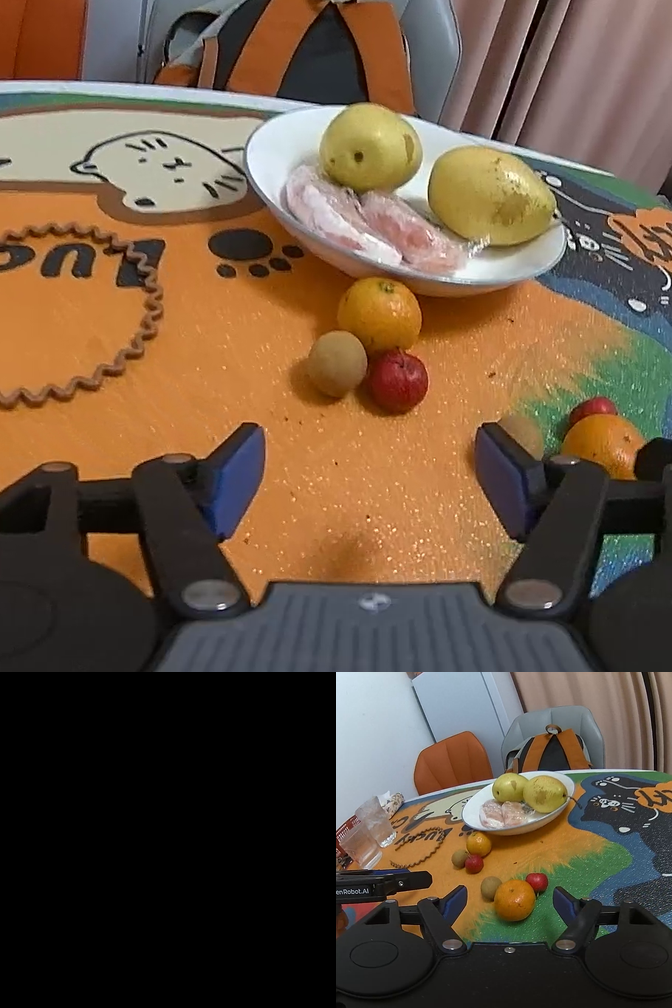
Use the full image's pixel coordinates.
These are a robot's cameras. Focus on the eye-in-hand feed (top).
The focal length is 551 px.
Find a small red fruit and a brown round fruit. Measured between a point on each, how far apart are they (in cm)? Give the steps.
Small red fruit: pixel (397, 380), depth ~ 23.7 cm
Brown round fruit: pixel (336, 364), depth ~ 23.3 cm
Offset across the image ~ 2.7 cm
Depth offset = 23.7 - 23.3 = 0.4 cm
Total distance = sqrt(offset across the image**2 + depth offset**2) = sqrt(2.7**2 + 0.4**2) = 2.7 cm
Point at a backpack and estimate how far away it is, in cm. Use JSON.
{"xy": [305, 41], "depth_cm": 69.2}
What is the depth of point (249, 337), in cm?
25.7
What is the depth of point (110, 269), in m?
0.27
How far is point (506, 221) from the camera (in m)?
0.33
